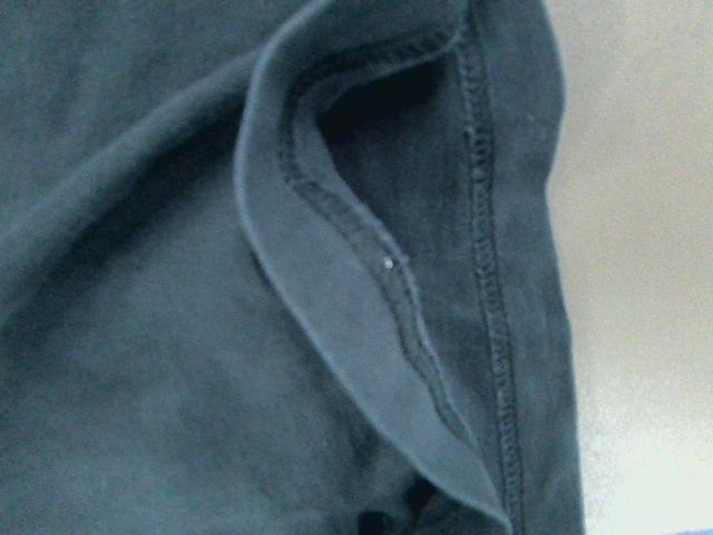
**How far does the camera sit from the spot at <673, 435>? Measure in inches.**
around 5.5 in

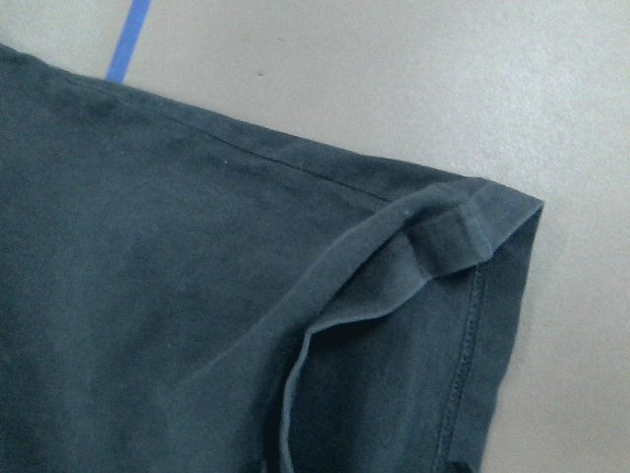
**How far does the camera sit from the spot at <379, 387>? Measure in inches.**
around 7.0 in

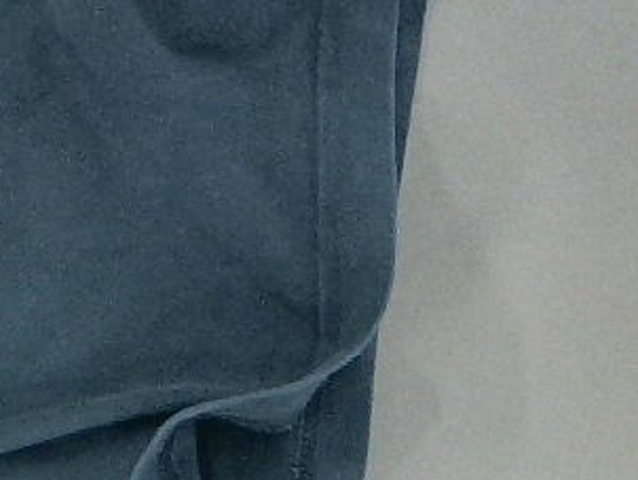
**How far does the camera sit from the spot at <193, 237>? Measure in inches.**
around 11.7 in

